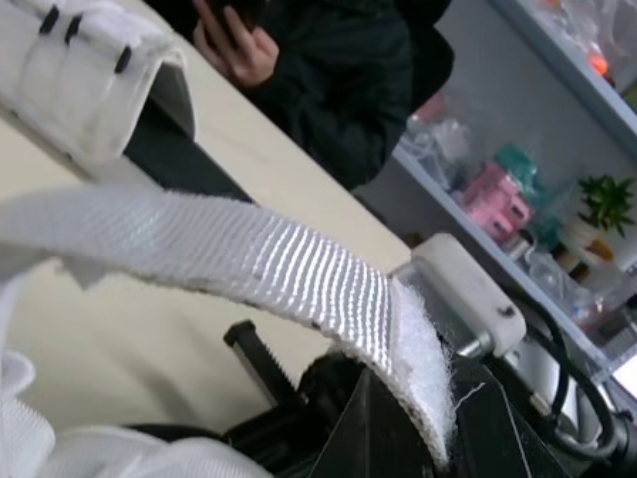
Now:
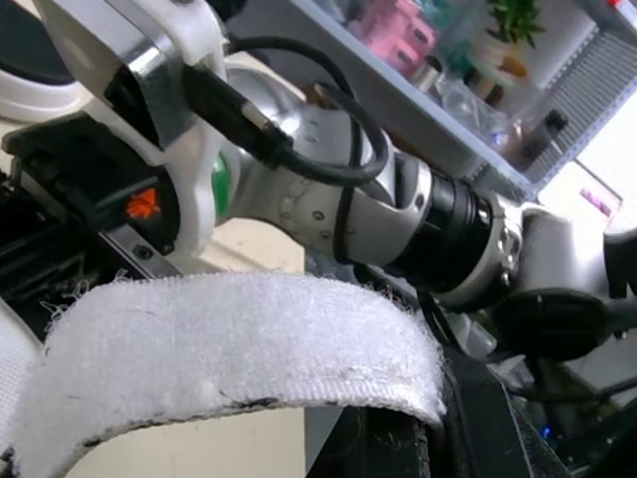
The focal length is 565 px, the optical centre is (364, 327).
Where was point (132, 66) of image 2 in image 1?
hidden
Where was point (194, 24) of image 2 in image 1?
[510, 331]
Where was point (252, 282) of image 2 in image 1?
moved
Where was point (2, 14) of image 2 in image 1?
hidden
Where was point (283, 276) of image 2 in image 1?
moved
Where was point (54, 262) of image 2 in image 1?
out of view
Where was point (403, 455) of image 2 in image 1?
on the gripper
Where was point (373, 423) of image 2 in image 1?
on the gripper
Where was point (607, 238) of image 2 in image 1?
out of view
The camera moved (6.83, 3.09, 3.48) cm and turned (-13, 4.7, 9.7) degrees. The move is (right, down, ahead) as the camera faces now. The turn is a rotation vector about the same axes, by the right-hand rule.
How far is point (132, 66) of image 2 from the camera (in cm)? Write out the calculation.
In image 1: hidden, so can't triangulate
Estimated depth: about 13.1 cm
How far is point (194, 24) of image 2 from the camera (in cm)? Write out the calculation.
In image 1: (510, 331)
Lens distortion: small
Corrected for the turn = (510, 331) rotated by (13, -4.7, -9.7) degrees = (453, 181)
Parallax in x = 453 - 194 = 259 px
Pixels from centre = 453 - 364 = 89 px
Depth = (focal length * move right - pixels from centre * move ahead) / parallax = (565 * 6.83 - 89 * 3.48) / 259 = (3858.95 - 309.72) / 259 = 3549.23 / 259 = 13.7 cm
